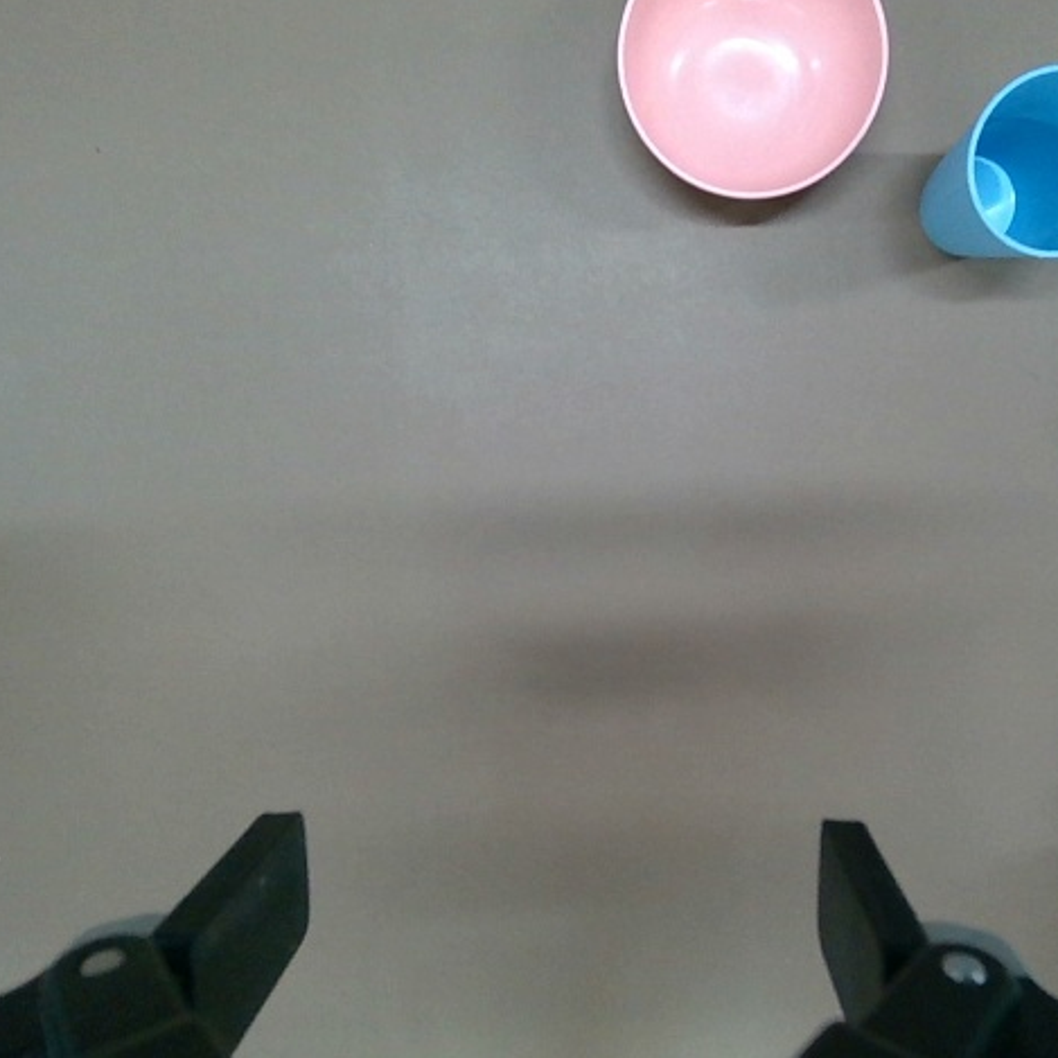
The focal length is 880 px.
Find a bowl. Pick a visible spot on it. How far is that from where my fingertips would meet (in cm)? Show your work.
Where the fingertips would meet: at (570, 838), depth ≈ 16.4 cm
Bowl: at (750, 75), depth ≈ 46.9 cm
Ahead = object depth - fingertip depth = 46.9 - 16.4 = 30.5 cm
Right of the fingertips ≈ 7.7 cm
Down from the fingertips ≈ -30.0 cm
Distance = √(ahead² + right² + down²) = √(30.5² + 7.7² + (-30.0)²) = 43.5 cm
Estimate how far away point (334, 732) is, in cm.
54.2
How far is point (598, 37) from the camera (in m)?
0.478
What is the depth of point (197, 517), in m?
0.519
